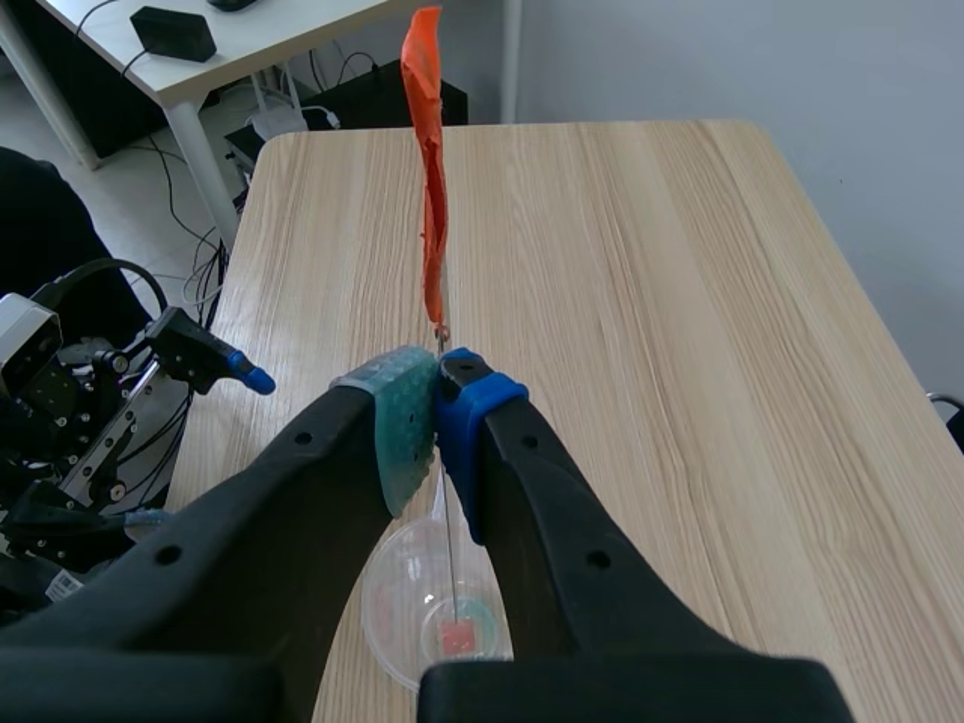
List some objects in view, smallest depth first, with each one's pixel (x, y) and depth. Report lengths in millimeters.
- clear plastic cup: [428, 600], 386 mm
- black box: [181, 35], 757 mm
- white desk: [261, 35], 828 mm

